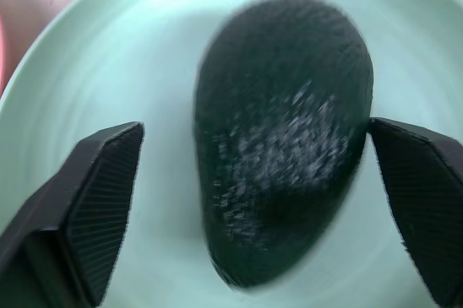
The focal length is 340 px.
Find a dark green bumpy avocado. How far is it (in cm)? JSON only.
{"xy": [282, 131], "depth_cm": 8.4}
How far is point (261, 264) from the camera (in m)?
0.086
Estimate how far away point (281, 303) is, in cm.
11.0
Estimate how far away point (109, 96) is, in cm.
14.2
